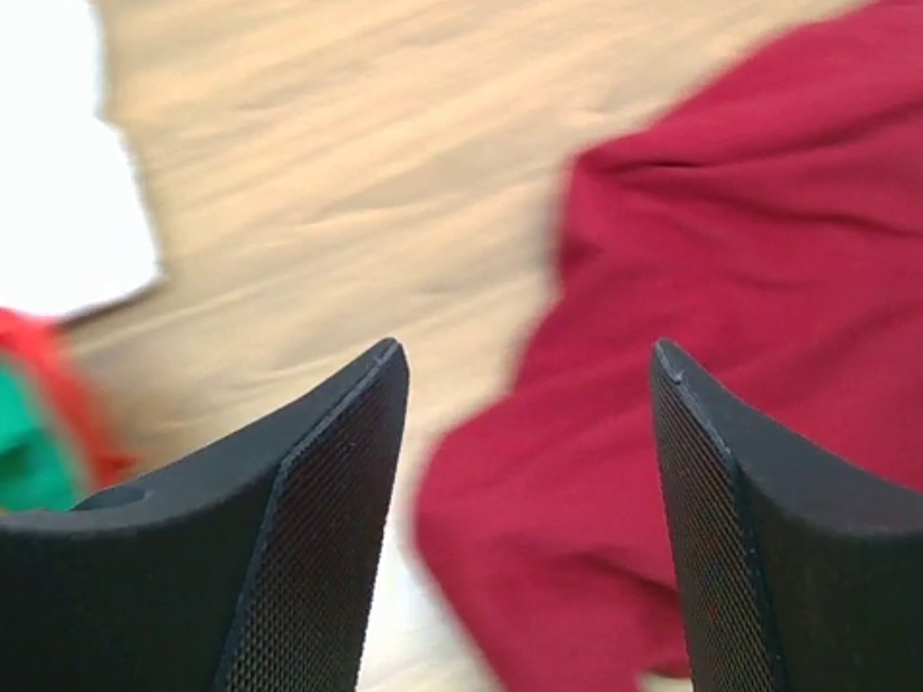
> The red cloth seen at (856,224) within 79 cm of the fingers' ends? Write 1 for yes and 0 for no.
1
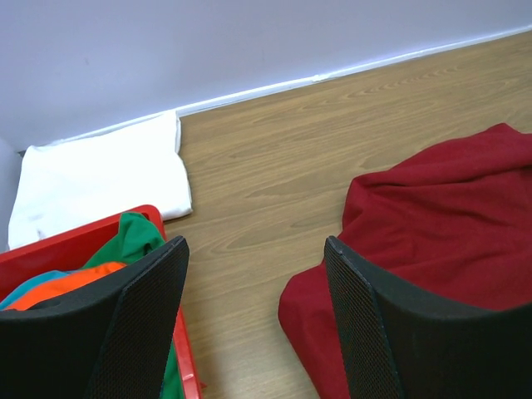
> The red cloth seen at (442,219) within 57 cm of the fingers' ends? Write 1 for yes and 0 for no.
1
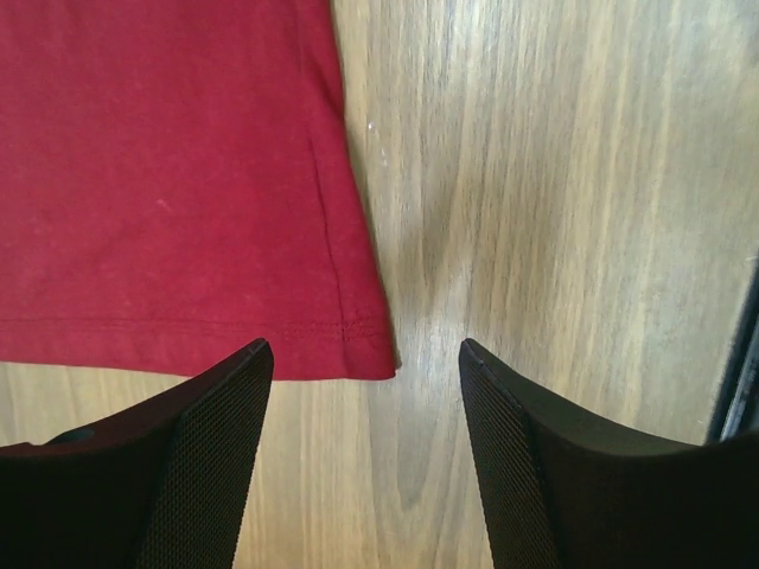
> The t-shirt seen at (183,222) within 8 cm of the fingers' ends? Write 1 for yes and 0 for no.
0
